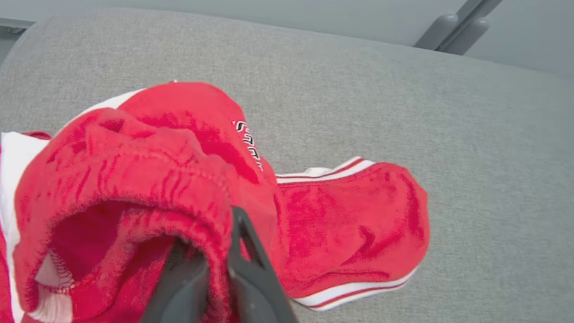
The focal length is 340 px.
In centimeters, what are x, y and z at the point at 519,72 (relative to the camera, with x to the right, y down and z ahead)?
(27.7, -10.5, 46.4)

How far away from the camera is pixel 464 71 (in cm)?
42.9

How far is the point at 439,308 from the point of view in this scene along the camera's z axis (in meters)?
0.27

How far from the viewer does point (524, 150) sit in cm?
38.0

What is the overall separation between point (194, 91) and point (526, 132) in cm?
35.4

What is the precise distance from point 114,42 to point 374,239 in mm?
284

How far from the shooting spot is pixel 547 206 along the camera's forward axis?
1.147 feet

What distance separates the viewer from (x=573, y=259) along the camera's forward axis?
33.1cm

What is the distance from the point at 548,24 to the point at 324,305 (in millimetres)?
786

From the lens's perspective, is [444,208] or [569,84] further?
[569,84]

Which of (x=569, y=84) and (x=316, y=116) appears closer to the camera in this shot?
(x=316, y=116)

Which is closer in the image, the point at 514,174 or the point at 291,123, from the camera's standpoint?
the point at 291,123

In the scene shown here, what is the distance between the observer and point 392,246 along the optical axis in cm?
23.6

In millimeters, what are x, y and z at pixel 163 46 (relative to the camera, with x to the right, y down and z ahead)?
(-118, -111, 322)

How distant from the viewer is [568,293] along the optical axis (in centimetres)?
31.2

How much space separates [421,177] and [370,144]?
5.2cm

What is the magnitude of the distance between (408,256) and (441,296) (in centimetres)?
6.8

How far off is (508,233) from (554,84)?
0.840 ft

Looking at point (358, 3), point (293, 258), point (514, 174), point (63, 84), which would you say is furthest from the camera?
point (358, 3)

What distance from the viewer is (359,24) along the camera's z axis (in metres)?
0.69

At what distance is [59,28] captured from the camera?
0.30 meters

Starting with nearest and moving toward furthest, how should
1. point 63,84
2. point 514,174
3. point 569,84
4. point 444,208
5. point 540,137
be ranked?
1. point 63,84
2. point 444,208
3. point 514,174
4. point 540,137
5. point 569,84

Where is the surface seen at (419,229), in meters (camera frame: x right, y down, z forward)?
(0.088, 0.047, 0.246)
